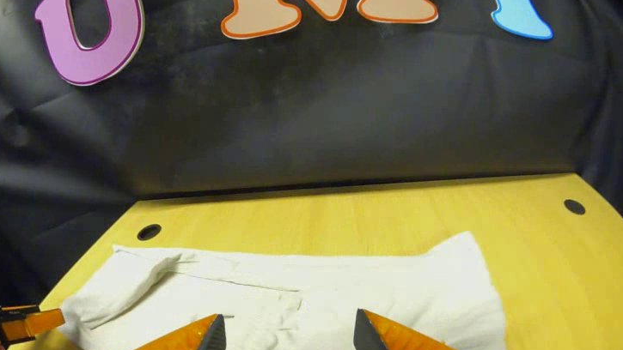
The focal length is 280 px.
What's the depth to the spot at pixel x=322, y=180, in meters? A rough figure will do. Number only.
0.57
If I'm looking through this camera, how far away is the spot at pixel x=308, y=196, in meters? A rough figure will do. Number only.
0.58
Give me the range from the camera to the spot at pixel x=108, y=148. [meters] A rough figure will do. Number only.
0.50
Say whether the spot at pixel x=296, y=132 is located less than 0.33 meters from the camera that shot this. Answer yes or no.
No.
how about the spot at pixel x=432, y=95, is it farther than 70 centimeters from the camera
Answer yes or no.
No.
